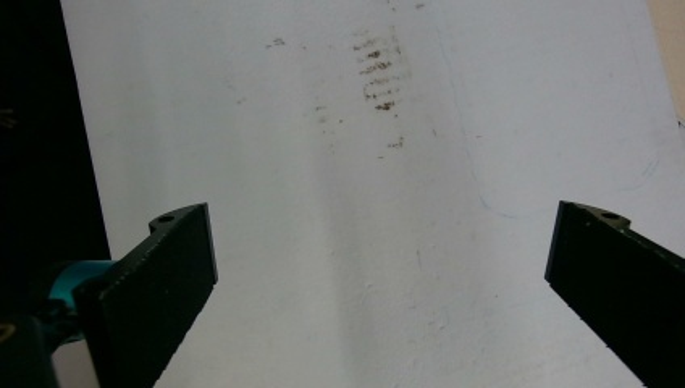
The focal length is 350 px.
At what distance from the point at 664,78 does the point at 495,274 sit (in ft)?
0.800

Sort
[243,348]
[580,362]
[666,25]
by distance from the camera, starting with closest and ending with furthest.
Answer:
1. [243,348]
2. [580,362]
3. [666,25]

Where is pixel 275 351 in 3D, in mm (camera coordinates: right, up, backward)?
(-53, -126, -278)

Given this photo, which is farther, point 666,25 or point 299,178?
point 666,25

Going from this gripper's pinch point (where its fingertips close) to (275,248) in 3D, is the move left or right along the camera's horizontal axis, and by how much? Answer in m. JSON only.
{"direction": "left", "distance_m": 0.062}

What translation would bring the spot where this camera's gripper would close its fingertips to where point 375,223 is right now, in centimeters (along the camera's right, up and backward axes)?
(1.9, -1.9, -17.8)

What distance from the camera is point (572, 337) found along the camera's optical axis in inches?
11.85

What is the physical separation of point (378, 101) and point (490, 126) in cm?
10.0

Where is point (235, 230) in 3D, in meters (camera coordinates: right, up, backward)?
(-0.085, -0.030, -0.280)

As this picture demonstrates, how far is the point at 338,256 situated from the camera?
0.939 ft

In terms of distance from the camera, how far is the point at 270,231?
0.926 ft

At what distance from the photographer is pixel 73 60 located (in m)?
0.278

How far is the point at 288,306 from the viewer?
0.281 m

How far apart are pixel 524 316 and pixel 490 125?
16.6 centimetres

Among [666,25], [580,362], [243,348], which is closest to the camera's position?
[243,348]

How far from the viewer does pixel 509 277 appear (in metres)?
0.298

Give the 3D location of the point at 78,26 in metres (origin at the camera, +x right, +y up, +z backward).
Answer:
(-0.211, 0.134, -0.279)

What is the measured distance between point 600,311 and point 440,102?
0.246 meters

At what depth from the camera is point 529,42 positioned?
31.2cm

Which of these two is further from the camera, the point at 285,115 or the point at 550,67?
the point at 550,67

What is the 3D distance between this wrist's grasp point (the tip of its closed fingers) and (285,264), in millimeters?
185

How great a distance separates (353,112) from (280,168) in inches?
3.02

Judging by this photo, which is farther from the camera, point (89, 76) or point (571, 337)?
point (571, 337)

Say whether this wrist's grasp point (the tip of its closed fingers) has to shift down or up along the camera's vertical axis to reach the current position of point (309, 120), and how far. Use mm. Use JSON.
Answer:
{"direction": "up", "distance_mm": 67}

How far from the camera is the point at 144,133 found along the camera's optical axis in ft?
0.915

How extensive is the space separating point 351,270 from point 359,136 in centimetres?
11.1

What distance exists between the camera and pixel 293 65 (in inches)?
11.50
